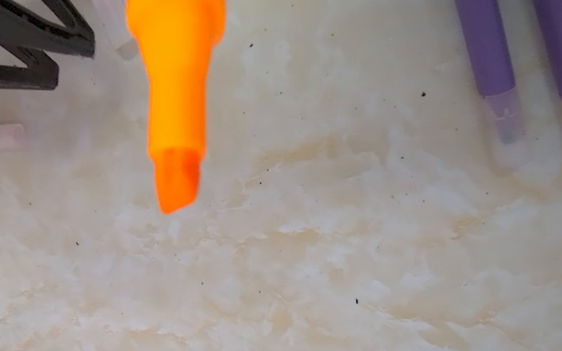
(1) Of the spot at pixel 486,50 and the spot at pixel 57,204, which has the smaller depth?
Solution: the spot at pixel 486,50
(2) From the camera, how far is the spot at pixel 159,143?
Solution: 5.9cm
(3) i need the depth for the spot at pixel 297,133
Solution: 26.6cm
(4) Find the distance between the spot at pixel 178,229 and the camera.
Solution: 29.7cm
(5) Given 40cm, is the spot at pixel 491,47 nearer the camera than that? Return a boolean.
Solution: true
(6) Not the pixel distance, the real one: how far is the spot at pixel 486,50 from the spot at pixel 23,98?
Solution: 26.5cm
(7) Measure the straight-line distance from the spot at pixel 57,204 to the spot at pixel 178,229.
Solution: 9.4cm
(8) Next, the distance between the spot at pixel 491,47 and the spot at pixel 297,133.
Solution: 9.6cm
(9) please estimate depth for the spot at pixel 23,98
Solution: 27.5cm
